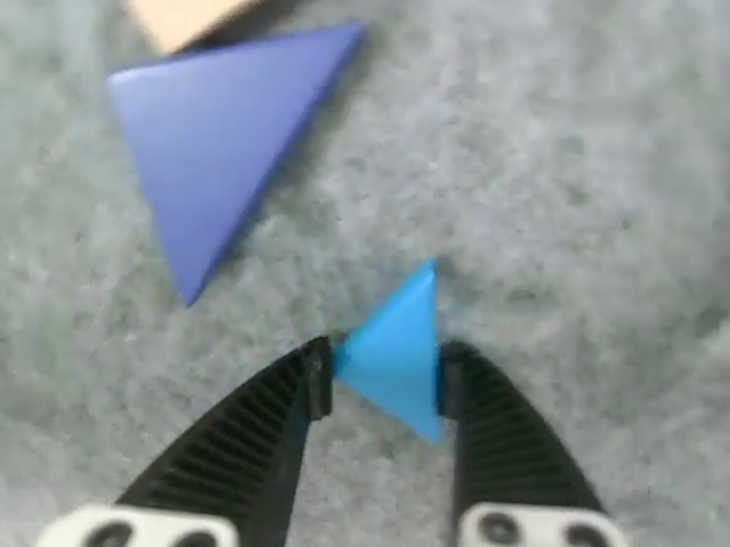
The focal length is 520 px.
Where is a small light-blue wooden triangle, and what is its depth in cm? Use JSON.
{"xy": [399, 342], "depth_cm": 11.0}
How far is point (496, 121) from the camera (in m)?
0.099
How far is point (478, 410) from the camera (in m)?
0.099
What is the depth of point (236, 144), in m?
0.097
